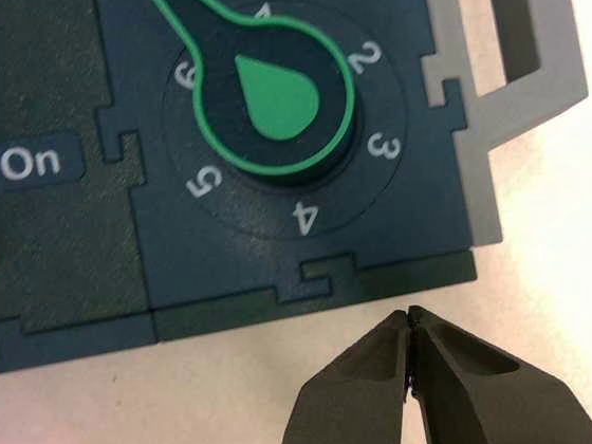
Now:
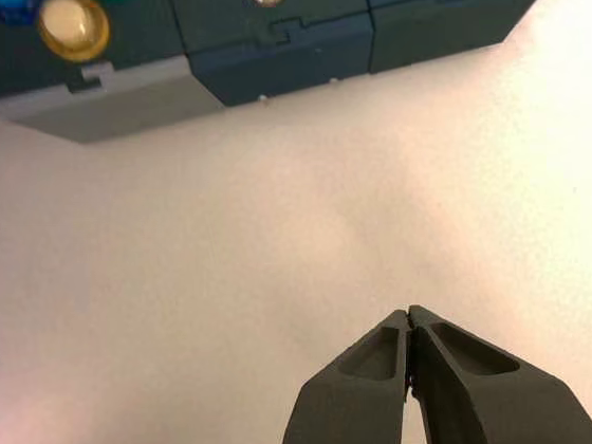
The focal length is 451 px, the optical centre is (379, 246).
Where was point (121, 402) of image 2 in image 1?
out of view
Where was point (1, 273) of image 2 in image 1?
out of view
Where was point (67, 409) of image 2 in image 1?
out of view
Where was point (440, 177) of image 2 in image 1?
out of view
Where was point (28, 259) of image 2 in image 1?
out of view
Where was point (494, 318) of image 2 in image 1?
out of view
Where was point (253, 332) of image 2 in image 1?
out of view
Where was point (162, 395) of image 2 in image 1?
out of view
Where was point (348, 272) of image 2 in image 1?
out of view
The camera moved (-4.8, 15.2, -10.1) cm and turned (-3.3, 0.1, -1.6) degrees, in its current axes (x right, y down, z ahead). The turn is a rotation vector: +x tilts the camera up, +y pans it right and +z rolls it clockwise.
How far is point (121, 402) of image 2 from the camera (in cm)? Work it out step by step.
In image 1: out of view, so can't triangulate
Estimated depth ≈ 32.2 cm
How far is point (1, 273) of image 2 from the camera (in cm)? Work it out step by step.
In image 1: out of view, so can't triangulate
Estimated depth ≈ 31.2 cm
